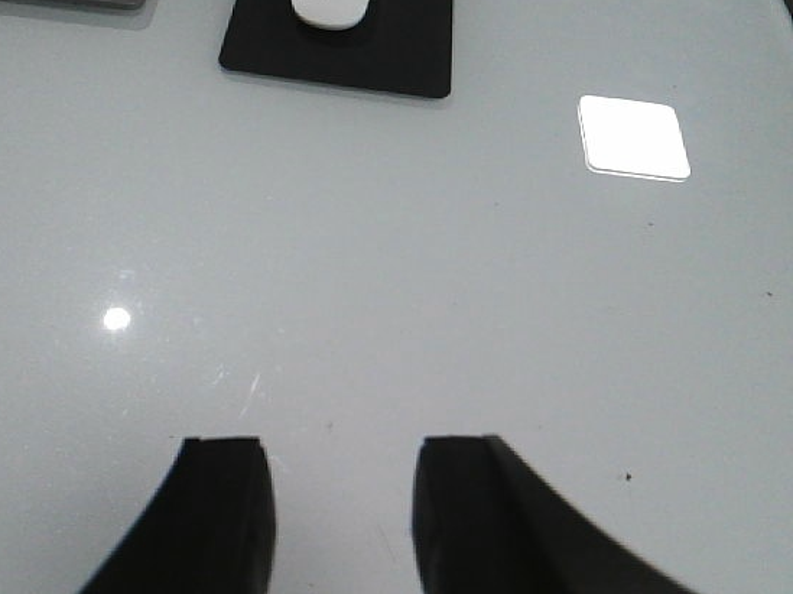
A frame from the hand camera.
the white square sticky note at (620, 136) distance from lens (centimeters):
49.0
